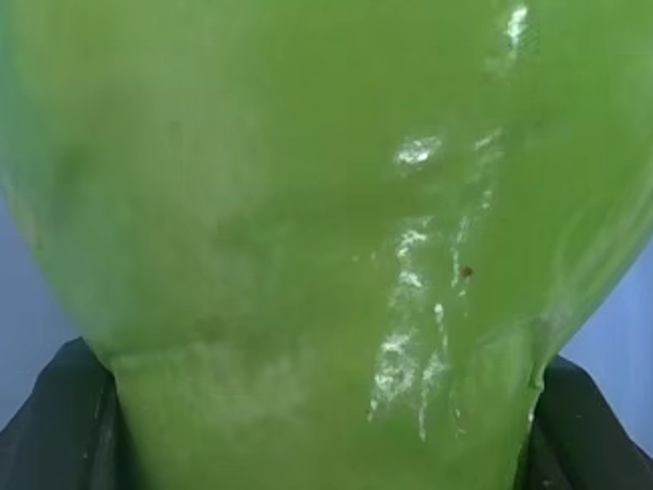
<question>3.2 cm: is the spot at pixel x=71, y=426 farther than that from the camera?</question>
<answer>Yes.</answer>
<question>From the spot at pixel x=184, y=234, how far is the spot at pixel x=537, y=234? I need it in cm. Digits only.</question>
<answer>2.8</answer>
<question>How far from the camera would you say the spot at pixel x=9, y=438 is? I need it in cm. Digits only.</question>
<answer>6.7</answer>
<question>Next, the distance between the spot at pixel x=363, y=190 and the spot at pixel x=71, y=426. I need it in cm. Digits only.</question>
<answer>3.3</answer>
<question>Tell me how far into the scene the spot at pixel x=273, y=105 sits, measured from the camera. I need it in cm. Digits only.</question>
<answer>6.1</answer>
